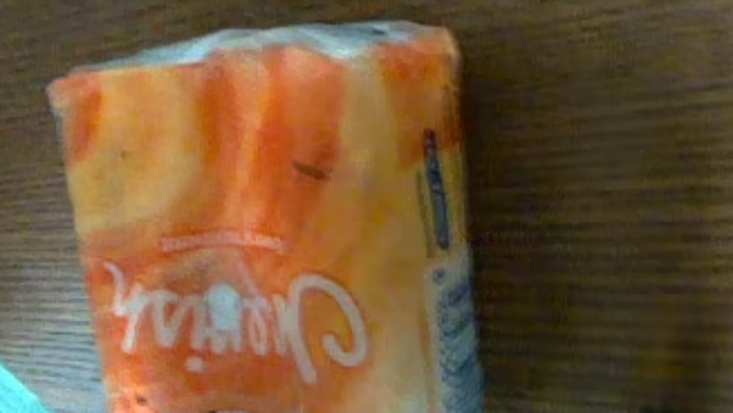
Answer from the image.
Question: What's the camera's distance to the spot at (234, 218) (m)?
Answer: 0.091m.

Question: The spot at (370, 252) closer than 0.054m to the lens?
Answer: No.

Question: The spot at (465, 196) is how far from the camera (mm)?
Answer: 105mm.

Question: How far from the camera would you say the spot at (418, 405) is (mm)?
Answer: 91mm.

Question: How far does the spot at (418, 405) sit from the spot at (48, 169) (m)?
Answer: 0.099m.

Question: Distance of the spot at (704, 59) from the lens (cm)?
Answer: 8.5cm.

